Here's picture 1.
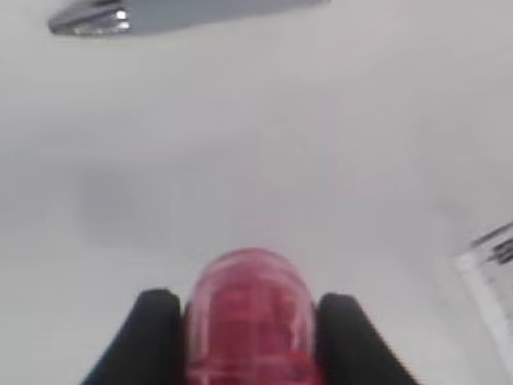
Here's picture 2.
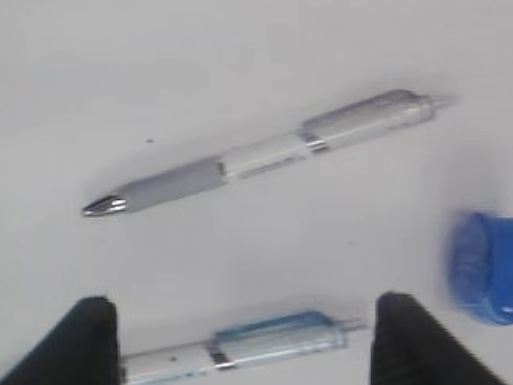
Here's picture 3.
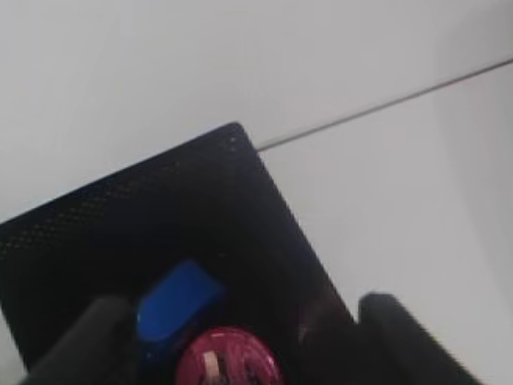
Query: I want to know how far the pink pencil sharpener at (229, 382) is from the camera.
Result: 17.6 cm
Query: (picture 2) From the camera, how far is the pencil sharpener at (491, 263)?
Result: 27.1 cm
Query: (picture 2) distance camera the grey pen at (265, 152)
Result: 28.9 cm
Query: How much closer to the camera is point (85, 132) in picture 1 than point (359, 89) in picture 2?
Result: 13.4 cm
